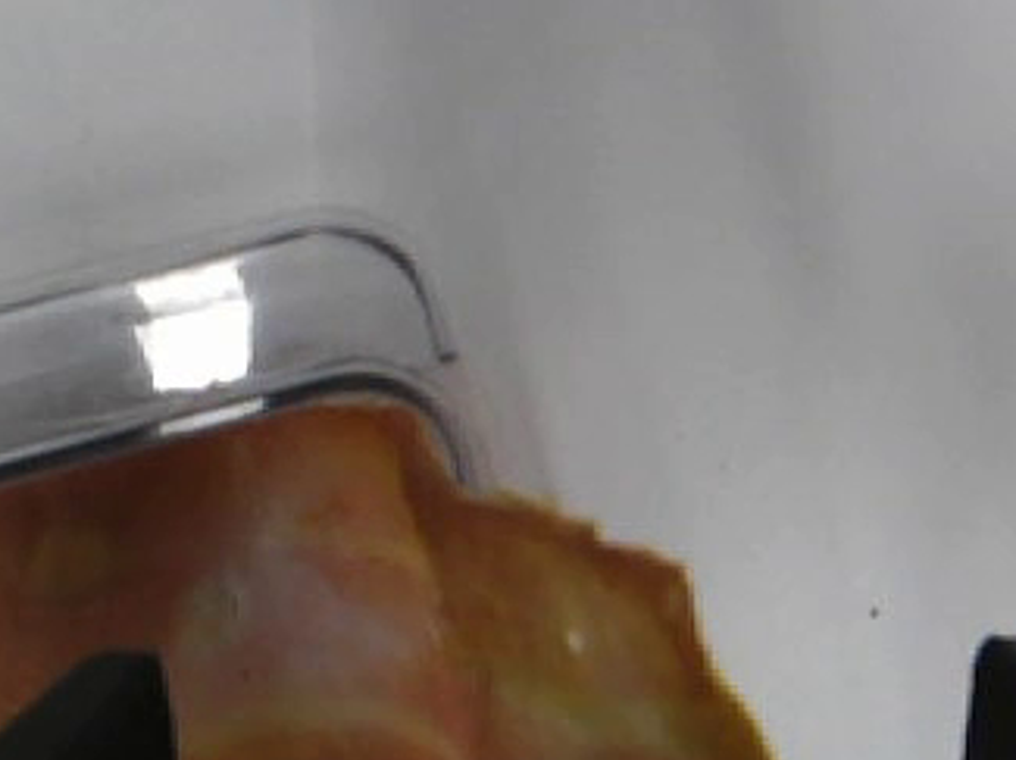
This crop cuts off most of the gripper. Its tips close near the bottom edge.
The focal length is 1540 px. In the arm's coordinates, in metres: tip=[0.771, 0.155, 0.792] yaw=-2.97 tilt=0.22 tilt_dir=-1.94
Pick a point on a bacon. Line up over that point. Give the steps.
Bacon: pixel (370, 623)
Going straight down, the gripper lands at: (561, 756)
Gap right in the image ~ -0.015 m
Gap up in the image ~ -0.008 m, ignoring height (the point only appears above the landing spot because of the viewpoint)
Image right, in the arm's axes = (cos(yaw), sin(yaw)) = (cos(-2.97), sin(-2.97)) = (-0.985, -0.171)
Image up, in the arm's axes = (-sin(yaw), cos(yaw)) = (0.171, -0.985)
Move = gap right * image right + gap up * image up = -0.015 * (-0.985, -0.171) + (-0.008) * (0.171, -0.985) = (0.013, 0.010) m
New position = tip + move = (0.771, 0.155) + (0.013, 0.010) = (0.784, 0.165) m
Distance to move = sqrt(0.013**2 + 0.010**2) = 0.016 m
Lined up to begin with (within 0.02 m)? 0.016 < 0.02, so yes
